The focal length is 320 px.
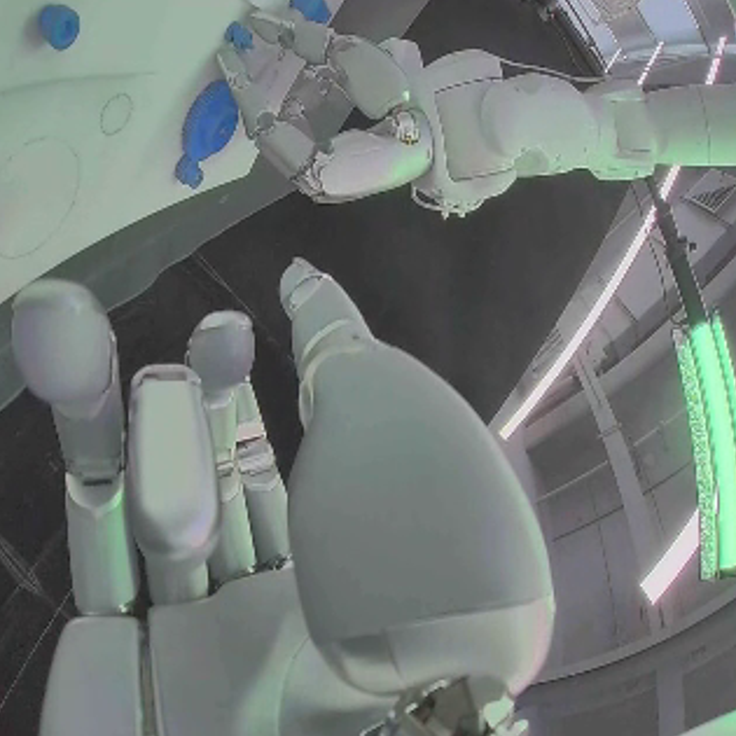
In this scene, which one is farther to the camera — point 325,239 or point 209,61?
point 325,239

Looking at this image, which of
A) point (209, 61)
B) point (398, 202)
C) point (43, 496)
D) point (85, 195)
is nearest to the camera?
point (85, 195)

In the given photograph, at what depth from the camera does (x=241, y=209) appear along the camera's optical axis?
46.9 centimetres

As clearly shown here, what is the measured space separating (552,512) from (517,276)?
2377 millimetres

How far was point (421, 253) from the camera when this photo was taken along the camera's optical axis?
2.930ft

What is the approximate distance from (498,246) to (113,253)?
91.9cm

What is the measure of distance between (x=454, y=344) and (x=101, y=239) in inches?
37.09

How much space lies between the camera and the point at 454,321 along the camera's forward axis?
3.159 feet

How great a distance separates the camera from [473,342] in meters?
0.989

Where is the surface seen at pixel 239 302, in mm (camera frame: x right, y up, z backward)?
(-402, 169, -928)

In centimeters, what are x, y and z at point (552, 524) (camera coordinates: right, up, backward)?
(169.1, -108.5, -247.3)

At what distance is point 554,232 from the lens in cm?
84.3

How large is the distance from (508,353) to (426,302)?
0.314 m

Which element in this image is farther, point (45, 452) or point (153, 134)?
point (45, 452)

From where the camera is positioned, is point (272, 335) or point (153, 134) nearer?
point (153, 134)

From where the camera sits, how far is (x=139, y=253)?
254 mm

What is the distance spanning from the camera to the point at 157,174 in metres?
0.201

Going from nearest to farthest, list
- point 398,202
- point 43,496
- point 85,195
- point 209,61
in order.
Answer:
point 85,195 < point 209,61 < point 43,496 < point 398,202

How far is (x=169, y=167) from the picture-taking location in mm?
211

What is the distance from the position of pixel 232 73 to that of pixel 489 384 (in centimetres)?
102.9

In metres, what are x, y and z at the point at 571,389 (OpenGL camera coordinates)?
(1.912, -0.142, -2.659)

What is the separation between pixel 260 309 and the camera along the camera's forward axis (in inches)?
37.81

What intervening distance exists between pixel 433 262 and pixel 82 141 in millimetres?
875
